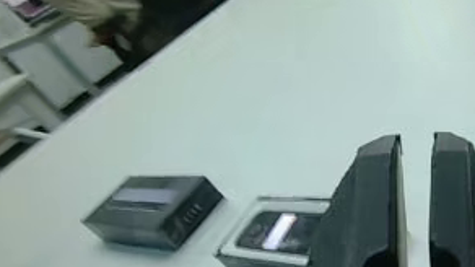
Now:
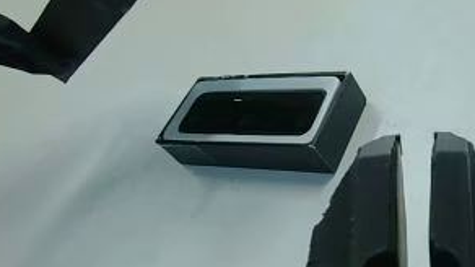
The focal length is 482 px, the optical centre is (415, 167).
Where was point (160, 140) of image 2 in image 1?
[217, 254]
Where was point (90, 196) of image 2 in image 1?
out of view
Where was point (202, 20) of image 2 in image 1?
[275, 138]
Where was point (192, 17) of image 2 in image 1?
[267, 134]
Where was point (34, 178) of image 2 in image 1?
out of view
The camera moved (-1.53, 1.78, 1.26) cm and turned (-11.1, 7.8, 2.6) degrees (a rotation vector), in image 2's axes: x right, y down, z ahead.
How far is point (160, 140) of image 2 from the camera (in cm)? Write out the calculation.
Same point in image 1: (217, 254)
Lens distortion: small
Without the rotation = (217, 254) rotated by (11.1, -7.8, -2.6) degrees = (142, 173)
Parallax in y = 173 - 140 = 33 px
Pixels from centre = 173 - 167 = 6 px
Depth = (focal length · move down - pixels from centre · move ahead) / parallax = (482 · 1.78 - 6 · 1.26) / 33 = (857.96 - 7.56) / 33 = 850.4 / 33 = 25.8 cm
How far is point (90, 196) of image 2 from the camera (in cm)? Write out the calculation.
Same point in image 1: out of view, so can't triangulate
Depth ≈ 29.2 cm
